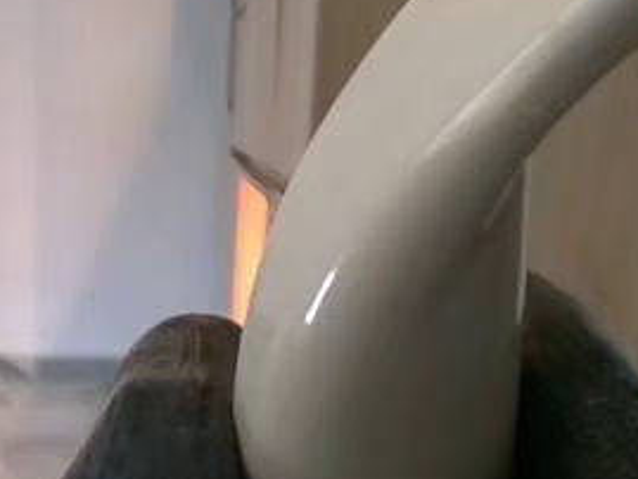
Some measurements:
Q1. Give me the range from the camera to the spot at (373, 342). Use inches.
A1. It's roughly 2.4 inches from the lens.

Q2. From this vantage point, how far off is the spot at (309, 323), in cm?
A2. Close to 6.3 centimetres.

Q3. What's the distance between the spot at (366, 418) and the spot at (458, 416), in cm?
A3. roughly 0.6 centimetres

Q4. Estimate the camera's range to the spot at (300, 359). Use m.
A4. 0.063 metres.

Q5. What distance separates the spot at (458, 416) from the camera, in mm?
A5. About 63 millimetres.

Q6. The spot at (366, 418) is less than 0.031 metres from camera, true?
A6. nope

